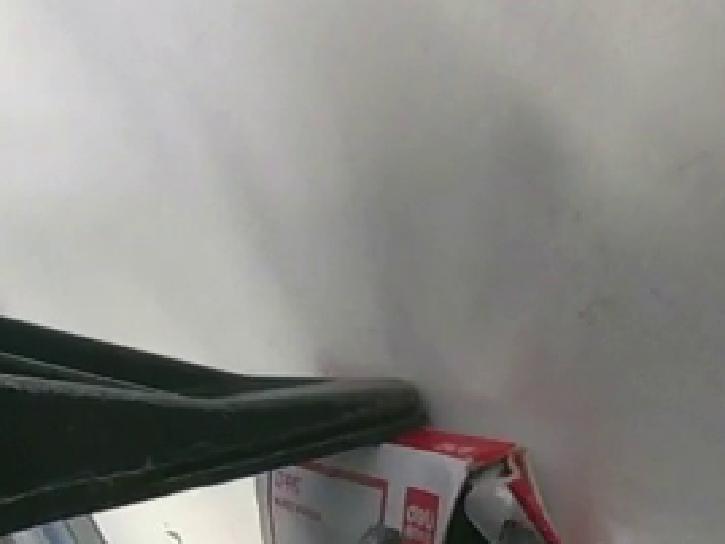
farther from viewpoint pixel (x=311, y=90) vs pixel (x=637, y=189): Pixel (x=311, y=90).
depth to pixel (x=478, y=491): 150 millimeters.
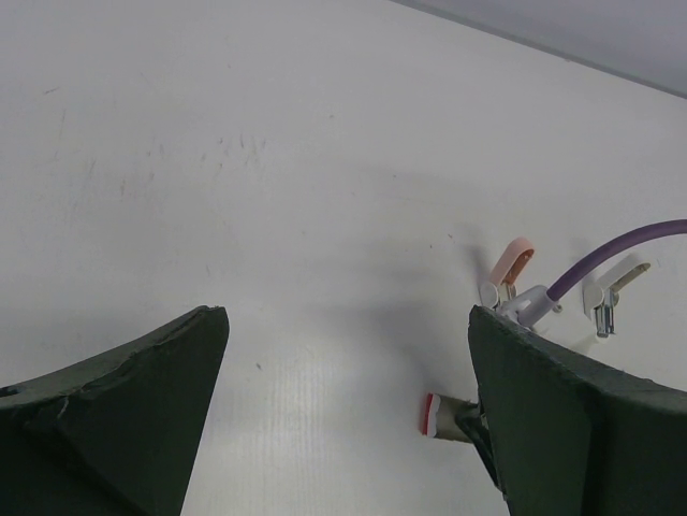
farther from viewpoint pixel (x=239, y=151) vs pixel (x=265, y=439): Pixel (x=239, y=151).
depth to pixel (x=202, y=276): 353 millimeters.
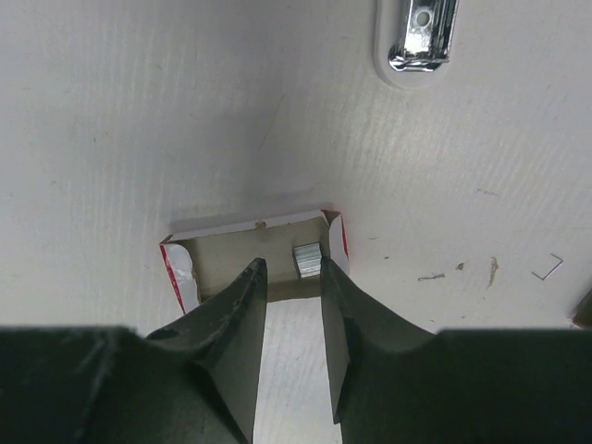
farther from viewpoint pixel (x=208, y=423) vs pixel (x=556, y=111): Pixel (x=556, y=111).
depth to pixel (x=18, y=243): 158 millimeters.
